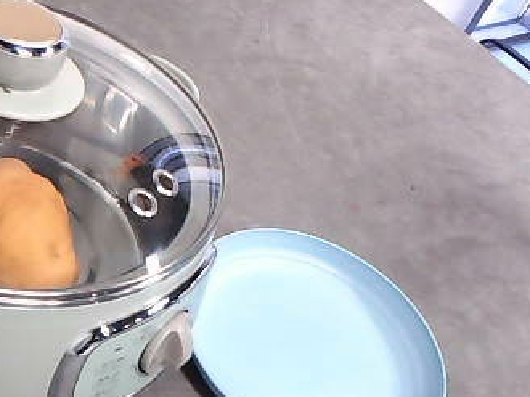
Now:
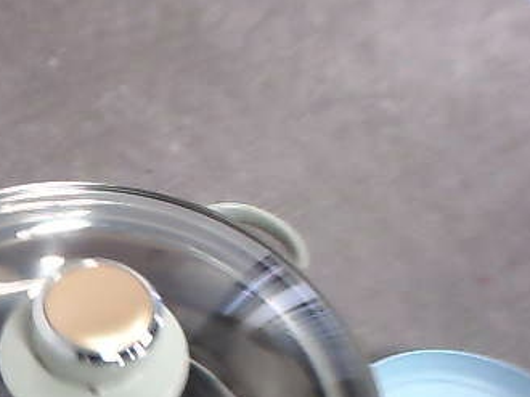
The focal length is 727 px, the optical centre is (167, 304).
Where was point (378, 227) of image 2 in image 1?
[277, 152]
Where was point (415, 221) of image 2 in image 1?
[309, 154]
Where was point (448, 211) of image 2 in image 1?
[339, 154]
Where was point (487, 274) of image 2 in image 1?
[359, 203]
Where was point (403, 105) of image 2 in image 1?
[321, 74]
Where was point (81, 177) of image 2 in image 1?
hidden
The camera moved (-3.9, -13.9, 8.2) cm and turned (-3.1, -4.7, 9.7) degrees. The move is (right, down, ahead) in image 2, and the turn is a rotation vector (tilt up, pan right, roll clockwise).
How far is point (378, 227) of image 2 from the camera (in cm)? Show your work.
In image 1: (277, 152)
Lens distortion: small
Corrected for the turn = (277, 152) rotated by (3.1, 4.7, -9.7) degrees = (309, 86)
Shift in y = 86 − 227 = -141 px
Pixels from centre = 86 − 304 = -218 px
Depth = (focal length × move down − pixels from centre × move ahead) ÷ shift = (727 × (-13.9) − (-218) × 8.2) ÷ (-141) = (-10105.3 − (-1787.6)) ÷ (-141) = -8317.7 ÷ (-141) = 59.0 cm
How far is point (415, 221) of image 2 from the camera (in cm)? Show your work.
In image 1: (309, 154)
Lens distortion: small
Corrected for the turn = (309, 154) rotated by (3.1, 4.7, -9.7) degrees = (342, 82)
Shift in y = 82 − 221 = -139 px
Pixels from centre = 82 − 304 = -222 px
Depth = (focal length × move down − pixels from centre × move ahead) ÷ shift = (727 × (-13.9) − (-222) × 8.2) ÷ (-139) = (-10105.3 − (-1820.4)) ÷ (-139) = -8284.9 ÷ (-139) = 59.6 cm
